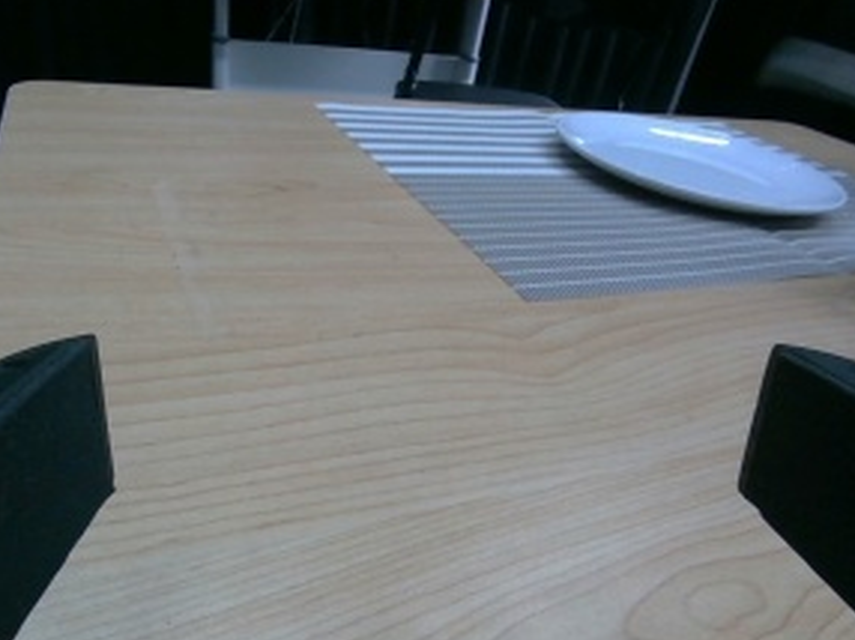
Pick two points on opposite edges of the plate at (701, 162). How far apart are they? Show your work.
Physical span ≈ 19.1 cm
Edges: (560, 132), (843, 195)
Span in pixels = √((843 − 560)² + (195 − 132)²) = 290 px
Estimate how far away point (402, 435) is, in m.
0.20
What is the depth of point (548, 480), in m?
0.19
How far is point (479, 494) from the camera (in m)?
0.18
